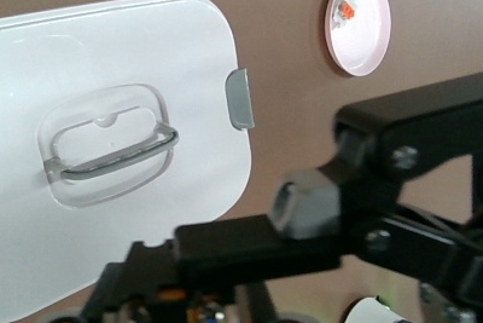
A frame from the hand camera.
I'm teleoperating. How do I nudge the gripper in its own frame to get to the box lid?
11.9 cm left, 3.5 cm up and 22.1 cm forward from the fingertips.
